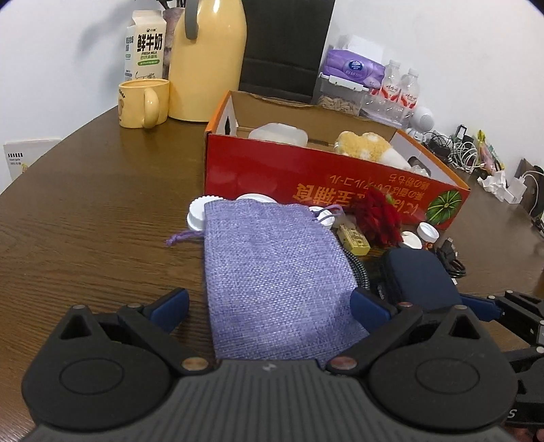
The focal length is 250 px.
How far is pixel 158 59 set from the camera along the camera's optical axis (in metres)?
0.42

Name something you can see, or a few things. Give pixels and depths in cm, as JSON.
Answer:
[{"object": "fluffy yellow-and-white toy", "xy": [367, 146], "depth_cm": 34.5}, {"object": "yellow mug", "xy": [145, 103], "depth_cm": 32.3}, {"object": "milk carton", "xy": [145, 44], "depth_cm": 37.5}, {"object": "white plastic container", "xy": [279, 134], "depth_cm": 30.7}, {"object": "brown wooden table", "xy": [85, 221], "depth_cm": 19.3}, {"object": "red cardboard box", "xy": [306, 177], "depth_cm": 23.2}]

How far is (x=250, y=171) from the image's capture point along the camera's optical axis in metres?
0.23

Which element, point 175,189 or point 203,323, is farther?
point 175,189

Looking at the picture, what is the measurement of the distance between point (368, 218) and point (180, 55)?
0.40m

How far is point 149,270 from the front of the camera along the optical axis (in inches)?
6.78

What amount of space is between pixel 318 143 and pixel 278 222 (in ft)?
0.99

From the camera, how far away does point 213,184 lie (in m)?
0.23

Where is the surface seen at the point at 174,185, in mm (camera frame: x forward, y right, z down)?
(259, -104, -45)

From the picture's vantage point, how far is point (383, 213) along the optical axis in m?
0.21

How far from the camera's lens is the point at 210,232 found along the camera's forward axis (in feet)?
0.57

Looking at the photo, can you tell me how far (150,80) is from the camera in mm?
392

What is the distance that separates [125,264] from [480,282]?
0.38 metres

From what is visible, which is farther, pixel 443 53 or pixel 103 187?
pixel 443 53

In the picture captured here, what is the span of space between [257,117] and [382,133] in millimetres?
241

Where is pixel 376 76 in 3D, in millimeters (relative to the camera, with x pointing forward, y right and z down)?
(458, 236, -336)

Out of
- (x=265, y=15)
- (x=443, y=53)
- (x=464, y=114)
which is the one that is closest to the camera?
(x=265, y=15)

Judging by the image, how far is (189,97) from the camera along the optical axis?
0.39 meters
